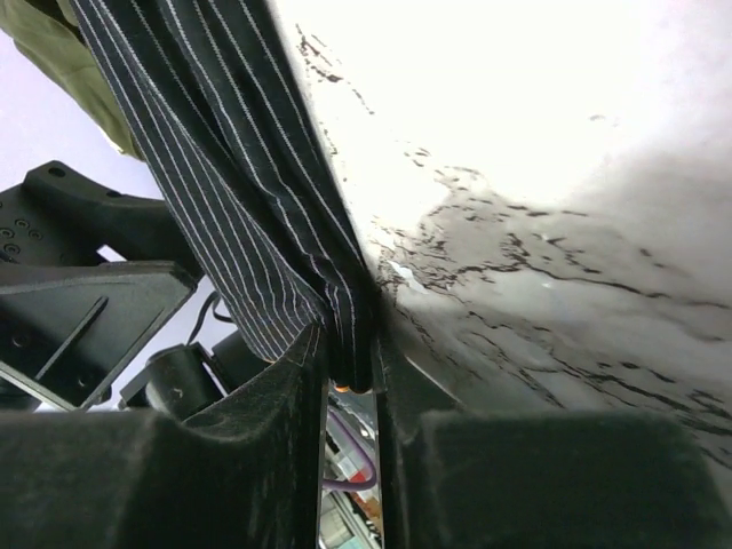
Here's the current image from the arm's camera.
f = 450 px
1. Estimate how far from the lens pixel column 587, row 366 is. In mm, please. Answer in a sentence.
Measured from the camera, pixel column 587, row 366 is 69 mm away.
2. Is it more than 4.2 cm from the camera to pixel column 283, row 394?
Yes.
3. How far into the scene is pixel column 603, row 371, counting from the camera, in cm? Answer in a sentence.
Pixel column 603, row 371 has a depth from the camera of 6.6 cm.
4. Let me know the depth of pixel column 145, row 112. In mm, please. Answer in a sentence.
Pixel column 145, row 112 appears at a camera distance of 126 mm.
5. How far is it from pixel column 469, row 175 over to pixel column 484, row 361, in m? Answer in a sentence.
The vector from pixel column 469, row 175 to pixel column 484, row 361 has a length of 0.049 m.
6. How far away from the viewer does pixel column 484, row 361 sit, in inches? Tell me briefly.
Pixel column 484, row 361 is at a depth of 3.9 in.
